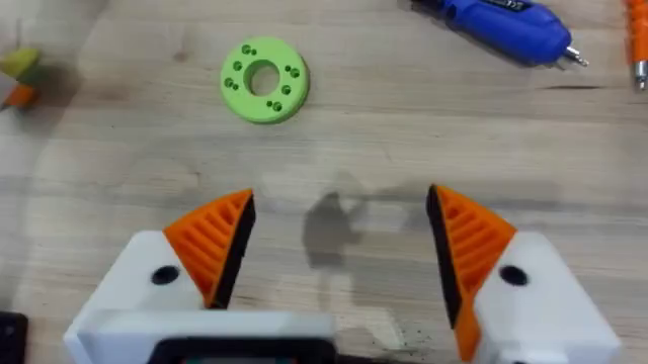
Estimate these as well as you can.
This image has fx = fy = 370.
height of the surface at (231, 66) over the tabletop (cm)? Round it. 2 centimetres.
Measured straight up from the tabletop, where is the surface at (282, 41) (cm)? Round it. 2 centimetres.
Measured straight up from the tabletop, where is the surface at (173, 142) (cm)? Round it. 0 centimetres.
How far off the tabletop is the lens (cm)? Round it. 38 centimetres.
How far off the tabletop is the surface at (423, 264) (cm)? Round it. 0 centimetres.
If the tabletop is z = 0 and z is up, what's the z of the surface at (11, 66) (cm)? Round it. 3 centimetres.
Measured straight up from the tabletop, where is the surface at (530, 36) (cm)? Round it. 4 centimetres.
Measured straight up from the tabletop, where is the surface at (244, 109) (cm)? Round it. 2 centimetres.
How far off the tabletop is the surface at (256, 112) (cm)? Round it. 2 centimetres.
